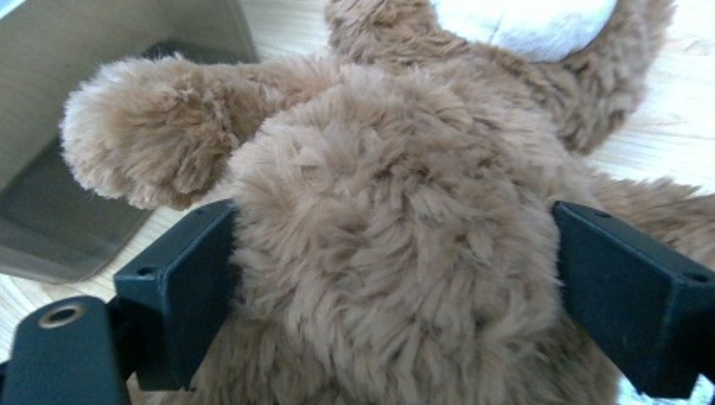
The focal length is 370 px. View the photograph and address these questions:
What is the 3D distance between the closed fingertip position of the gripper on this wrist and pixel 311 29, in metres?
0.229

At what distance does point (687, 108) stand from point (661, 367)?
8.04 inches

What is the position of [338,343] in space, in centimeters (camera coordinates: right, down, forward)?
(-0.4, 2.7, 6.9)

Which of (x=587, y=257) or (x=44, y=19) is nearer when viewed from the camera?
(x=587, y=257)

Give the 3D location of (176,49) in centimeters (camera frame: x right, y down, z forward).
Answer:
(-15.0, -12.7, 30.3)

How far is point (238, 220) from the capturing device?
8.2 centimetres

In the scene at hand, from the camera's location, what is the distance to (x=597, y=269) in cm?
7.3

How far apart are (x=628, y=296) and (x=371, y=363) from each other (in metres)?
0.048

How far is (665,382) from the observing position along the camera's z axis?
61 mm

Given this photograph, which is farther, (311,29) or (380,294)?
(311,29)

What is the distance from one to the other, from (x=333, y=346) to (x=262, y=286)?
0.019 m

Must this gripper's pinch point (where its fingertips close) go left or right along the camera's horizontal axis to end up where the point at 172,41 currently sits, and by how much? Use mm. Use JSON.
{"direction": "left", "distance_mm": 166}

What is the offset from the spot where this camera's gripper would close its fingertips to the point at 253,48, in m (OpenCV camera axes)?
(-0.090, -0.128, 0.175)

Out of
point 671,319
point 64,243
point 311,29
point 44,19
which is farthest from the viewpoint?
point 44,19

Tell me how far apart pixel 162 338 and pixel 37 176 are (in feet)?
0.907

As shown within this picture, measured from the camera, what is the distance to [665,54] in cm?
21.8

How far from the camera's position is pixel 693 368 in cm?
6.0

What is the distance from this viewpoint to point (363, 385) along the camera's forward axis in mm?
67

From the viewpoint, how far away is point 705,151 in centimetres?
18.5

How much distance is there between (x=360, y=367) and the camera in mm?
68

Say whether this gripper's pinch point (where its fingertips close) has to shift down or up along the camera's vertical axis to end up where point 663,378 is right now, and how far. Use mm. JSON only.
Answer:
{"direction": "down", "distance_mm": 23}

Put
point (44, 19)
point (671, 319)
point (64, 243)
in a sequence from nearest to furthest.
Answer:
point (671, 319)
point (64, 243)
point (44, 19)

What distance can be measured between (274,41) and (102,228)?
0.181 meters

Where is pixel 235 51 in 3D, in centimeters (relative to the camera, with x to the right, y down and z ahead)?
(-9.6, -11.9, 28.8)

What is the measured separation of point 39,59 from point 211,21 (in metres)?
0.166

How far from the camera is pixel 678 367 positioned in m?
0.060
